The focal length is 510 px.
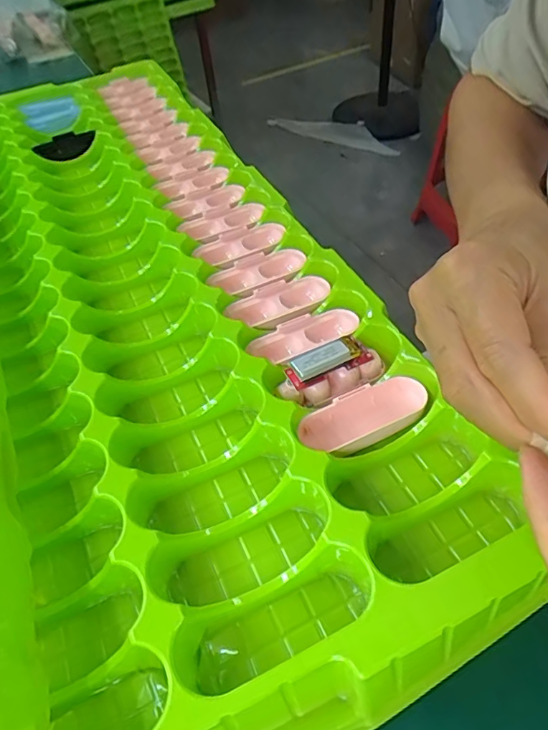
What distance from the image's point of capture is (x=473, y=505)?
215mm

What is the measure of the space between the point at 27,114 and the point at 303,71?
1.652m

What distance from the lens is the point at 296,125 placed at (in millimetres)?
1657

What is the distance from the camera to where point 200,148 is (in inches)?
15.81

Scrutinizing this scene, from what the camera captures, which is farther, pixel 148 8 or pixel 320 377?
pixel 148 8

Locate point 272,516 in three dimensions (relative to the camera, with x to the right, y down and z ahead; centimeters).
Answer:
(0.0, 6.5, 22.0)

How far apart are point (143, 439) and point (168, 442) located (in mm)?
13

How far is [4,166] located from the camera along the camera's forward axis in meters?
0.408

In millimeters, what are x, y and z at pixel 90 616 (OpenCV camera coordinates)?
(-72, 99, 201)

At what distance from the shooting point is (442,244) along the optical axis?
56.05 inches

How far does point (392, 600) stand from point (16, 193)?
1.197 ft

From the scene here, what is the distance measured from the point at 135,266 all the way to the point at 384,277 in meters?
1.137

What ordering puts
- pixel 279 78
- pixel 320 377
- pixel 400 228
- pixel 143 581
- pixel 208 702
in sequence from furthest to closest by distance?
1. pixel 279 78
2. pixel 400 228
3. pixel 320 377
4. pixel 143 581
5. pixel 208 702

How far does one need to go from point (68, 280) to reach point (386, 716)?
10.40 inches

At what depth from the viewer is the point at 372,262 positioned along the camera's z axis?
140.6 centimetres

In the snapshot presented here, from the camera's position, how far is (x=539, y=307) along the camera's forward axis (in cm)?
19.4

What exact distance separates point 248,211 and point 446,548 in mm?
247

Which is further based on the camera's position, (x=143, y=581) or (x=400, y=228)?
(x=400, y=228)

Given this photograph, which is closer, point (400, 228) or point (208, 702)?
point (208, 702)

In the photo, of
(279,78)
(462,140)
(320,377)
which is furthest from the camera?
(279,78)

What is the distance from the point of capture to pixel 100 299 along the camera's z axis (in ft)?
1.058

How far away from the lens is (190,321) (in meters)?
0.292

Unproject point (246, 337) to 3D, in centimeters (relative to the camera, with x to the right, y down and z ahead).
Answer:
(-1.5, -1.5, 27.0)
